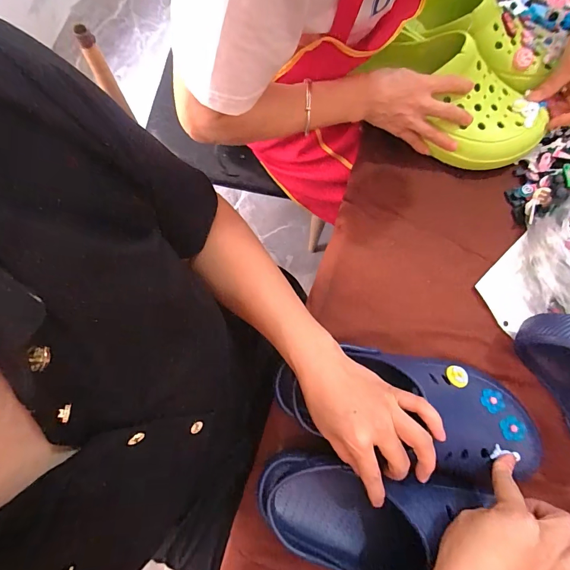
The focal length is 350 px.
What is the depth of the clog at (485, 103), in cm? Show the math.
Opposite edges: (394, 42), (516, 162)
Real size ≈ 22.7 cm
Apparent size = √((516 − 394)² + (162 − 42)²) = 171 px
Depth = focal length × real size / apparent size = 350 × 22.7 / 171 = 46.5 cm
